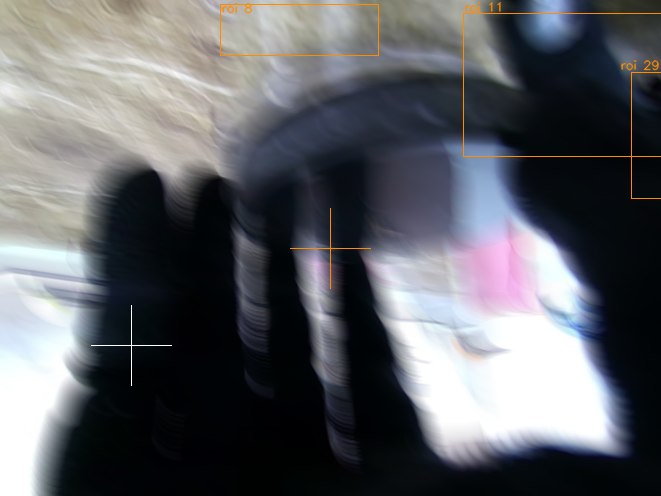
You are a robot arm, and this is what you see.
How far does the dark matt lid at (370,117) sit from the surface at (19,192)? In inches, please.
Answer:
Best guess: 14.1 inches.
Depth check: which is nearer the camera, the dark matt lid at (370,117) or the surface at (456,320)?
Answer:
The nearer one is the dark matt lid at (370,117).
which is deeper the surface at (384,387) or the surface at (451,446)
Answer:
The more distant is the surface at (451,446).
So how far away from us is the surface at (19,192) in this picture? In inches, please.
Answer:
Somewhere near 11.9 inches.
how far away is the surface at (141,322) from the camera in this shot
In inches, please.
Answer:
Approximately 3.0 inches.
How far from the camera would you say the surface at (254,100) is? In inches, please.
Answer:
Close to 3.7 inches.
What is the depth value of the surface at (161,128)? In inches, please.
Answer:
Somewhere near 9.0 inches.
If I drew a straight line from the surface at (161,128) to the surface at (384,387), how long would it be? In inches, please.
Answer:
Approximately 8.1 inches.
